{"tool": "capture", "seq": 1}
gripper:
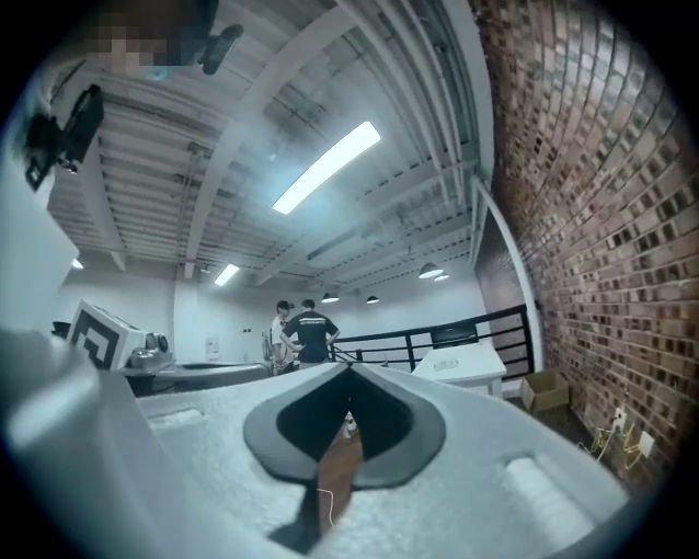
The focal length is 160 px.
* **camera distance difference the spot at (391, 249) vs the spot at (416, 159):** 7.6 ft
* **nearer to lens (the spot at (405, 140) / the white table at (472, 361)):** The white table at (472, 361)
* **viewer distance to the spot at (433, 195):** 8.2 ft
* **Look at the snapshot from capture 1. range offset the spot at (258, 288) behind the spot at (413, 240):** 3.1 ft
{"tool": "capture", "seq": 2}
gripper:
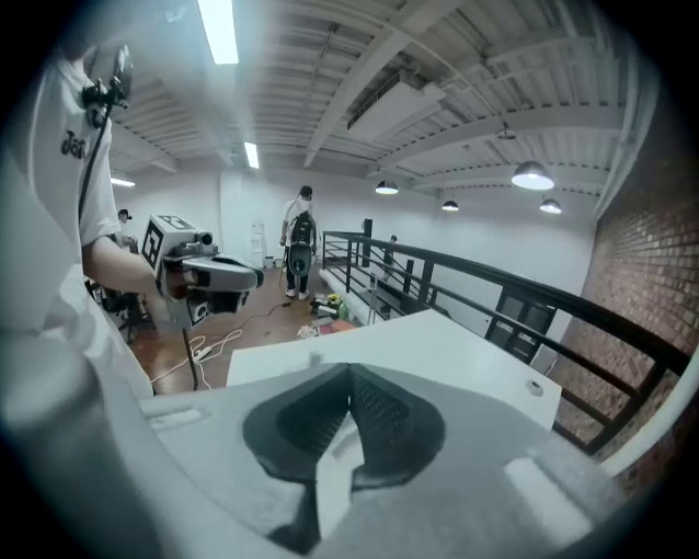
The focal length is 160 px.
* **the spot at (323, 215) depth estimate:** 15.1 ft
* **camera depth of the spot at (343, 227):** 16.1 ft
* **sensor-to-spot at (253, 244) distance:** 12.9 ft
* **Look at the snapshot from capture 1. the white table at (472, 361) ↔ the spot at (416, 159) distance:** 7.7 ft
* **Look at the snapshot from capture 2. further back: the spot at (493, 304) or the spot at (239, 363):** The spot at (493, 304)
